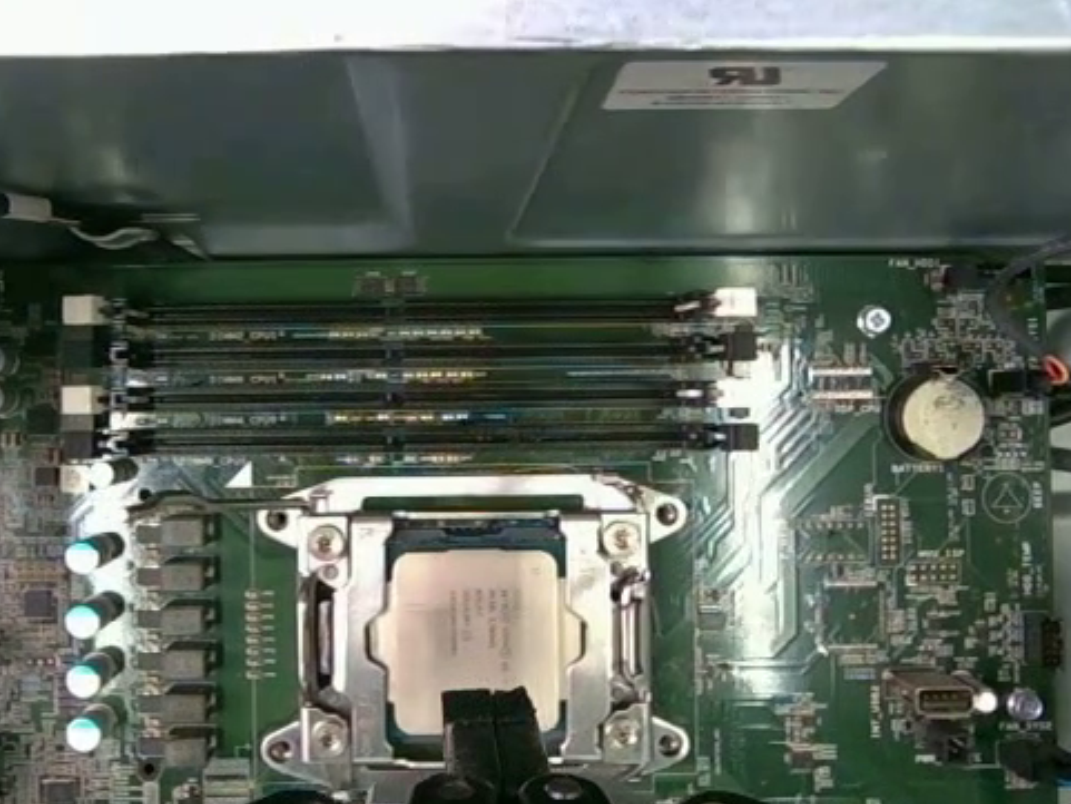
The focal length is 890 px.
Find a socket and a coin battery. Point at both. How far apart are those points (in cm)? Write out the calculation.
Socket: at (312, 618), depth: about 20.9 cm
Coin battery: at (936, 417), depth: about 21.0 cm
Offset across the image: about 15.6 cm
Depth offset = 21.0 - 20.9 = 0.1 cm
Distance = sqrt(offset across the image^2 + depth offset^2) = sqrt(15.6^2 + 0.1^2) = 15.6 cm
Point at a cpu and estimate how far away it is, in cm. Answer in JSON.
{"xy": [475, 618], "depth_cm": 20.5}
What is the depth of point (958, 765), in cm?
21.4
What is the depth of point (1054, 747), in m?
0.21
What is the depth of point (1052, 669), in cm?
21.1
